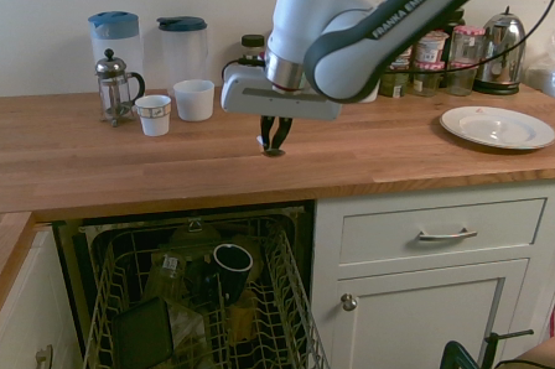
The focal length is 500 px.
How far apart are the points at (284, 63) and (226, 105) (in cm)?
13.2
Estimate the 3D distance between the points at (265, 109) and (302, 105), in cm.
6.3
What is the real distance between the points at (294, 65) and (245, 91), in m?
0.102
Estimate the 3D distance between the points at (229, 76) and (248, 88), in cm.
3.6
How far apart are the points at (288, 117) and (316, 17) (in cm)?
20.7
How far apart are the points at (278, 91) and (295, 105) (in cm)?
4.3
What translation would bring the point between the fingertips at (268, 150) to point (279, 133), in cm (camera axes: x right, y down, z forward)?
1.9, -3.1, -4.1
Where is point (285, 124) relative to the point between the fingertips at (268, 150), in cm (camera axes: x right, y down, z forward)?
2.9, -4.6, -5.3
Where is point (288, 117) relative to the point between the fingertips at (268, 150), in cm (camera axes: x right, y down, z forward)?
3.3, -5.9, -6.4
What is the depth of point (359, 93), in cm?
65.5
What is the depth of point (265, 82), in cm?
80.4
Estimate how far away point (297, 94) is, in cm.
82.8
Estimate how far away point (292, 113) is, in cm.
85.0
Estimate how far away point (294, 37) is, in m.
0.728
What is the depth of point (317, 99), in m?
0.838
